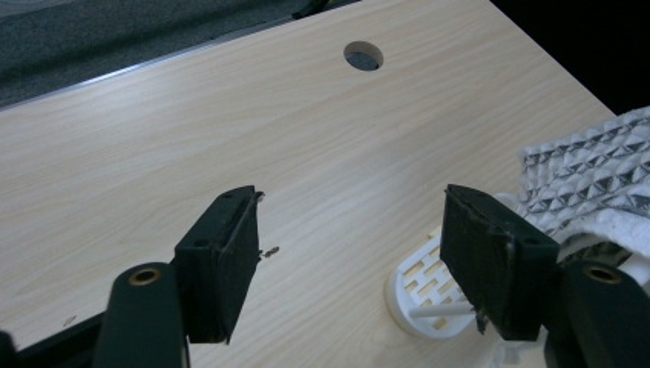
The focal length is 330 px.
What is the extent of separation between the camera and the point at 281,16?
139.8 cm

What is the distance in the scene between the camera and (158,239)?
270 mm

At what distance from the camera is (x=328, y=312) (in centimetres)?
26.7

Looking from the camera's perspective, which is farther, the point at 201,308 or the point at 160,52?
the point at 160,52

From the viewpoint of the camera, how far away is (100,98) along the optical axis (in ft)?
1.04

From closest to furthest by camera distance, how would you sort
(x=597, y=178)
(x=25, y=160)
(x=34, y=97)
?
1. (x=597, y=178)
2. (x=25, y=160)
3. (x=34, y=97)

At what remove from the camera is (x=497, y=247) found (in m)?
0.07

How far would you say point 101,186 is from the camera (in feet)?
0.92

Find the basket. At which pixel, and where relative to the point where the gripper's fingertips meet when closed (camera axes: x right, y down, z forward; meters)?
[430, 296], offset (0.077, 0.086, 0.161)

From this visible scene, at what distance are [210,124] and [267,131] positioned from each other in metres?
0.06

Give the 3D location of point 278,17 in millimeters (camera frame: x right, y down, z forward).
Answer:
(-197, -700, 1391)

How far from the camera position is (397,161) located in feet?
1.12

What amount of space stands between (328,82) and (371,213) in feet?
0.53

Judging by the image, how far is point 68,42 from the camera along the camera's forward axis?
1.15 metres

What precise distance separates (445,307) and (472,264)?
14.3 centimetres

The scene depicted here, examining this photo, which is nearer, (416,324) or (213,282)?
(213,282)

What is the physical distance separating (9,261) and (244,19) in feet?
4.37

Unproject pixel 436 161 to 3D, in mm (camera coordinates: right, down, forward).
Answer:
(117, -24, 350)
